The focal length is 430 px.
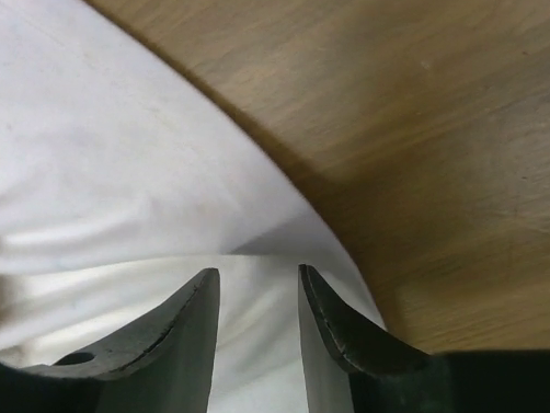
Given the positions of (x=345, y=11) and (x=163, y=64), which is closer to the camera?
(x=345, y=11)

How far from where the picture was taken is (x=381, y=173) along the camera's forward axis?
0.440 ft

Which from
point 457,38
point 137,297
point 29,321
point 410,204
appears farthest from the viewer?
point 29,321

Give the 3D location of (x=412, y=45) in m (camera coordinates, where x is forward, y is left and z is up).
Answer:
(0.117, -0.037, 0.043)

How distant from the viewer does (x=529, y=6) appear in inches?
4.13

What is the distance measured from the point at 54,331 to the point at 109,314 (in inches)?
1.80

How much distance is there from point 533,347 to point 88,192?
0.575ft

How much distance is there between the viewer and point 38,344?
0.772 ft

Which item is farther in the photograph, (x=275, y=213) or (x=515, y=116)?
(x=275, y=213)

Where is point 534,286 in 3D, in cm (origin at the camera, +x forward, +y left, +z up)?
(13.1, -7.9, -2.4)

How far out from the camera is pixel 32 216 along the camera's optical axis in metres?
0.20

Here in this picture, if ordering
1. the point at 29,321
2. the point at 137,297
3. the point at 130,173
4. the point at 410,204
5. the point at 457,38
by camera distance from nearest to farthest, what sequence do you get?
the point at 457,38 → the point at 410,204 → the point at 130,173 → the point at 137,297 → the point at 29,321

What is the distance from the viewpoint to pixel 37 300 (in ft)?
0.73

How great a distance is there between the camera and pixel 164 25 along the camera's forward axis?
14.1 cm

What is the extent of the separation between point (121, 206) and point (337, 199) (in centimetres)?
9.1

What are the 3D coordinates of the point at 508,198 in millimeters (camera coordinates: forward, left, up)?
(124, -67, 2)

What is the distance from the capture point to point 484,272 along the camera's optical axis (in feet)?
0.44

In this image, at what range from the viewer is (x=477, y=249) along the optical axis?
13.3cm

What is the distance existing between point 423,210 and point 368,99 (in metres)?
0.04

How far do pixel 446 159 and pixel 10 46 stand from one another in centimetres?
16.3

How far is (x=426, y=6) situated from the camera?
11.3cm

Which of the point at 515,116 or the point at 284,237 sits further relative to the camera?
the point at 284,237

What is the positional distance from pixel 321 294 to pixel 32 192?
0.15 meters
